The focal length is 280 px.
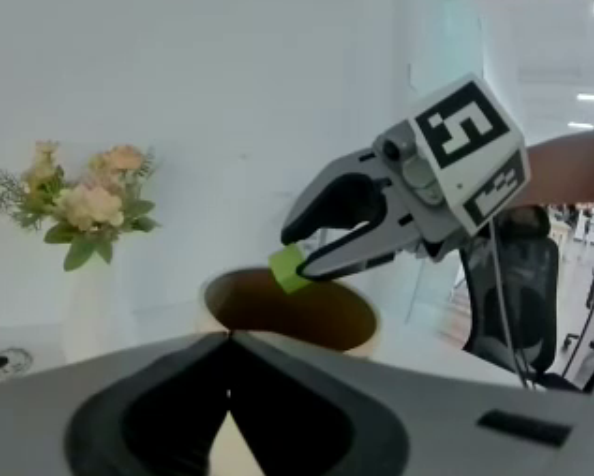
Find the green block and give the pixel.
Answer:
(289, 270)

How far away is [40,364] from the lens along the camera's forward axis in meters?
0.29

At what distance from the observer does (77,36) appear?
10.76 inches

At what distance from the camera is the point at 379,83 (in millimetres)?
845

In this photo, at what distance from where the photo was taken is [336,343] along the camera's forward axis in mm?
336

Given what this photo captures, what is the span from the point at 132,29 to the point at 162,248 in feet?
1.30

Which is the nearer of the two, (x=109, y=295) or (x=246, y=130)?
(x=109, y=295)

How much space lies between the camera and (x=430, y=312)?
1.74m

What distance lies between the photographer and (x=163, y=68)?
388 mm

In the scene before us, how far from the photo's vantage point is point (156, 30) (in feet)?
1.17

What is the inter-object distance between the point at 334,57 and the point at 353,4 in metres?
0.21

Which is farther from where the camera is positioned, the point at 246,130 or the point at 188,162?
the point at 246,130

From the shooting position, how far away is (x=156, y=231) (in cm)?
46.8

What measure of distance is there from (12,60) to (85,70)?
11.5cm

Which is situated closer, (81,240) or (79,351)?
(81,240)

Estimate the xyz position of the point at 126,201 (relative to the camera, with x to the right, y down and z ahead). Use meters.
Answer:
(-0.191, -0.038, 0.278)

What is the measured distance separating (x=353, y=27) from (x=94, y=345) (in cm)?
95.4

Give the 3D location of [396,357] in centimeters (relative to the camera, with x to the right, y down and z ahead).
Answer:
(18.5, 21.7, 51.7)

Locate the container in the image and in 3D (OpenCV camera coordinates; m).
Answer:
(349,323), at (0.060, 0.095, 0.324)
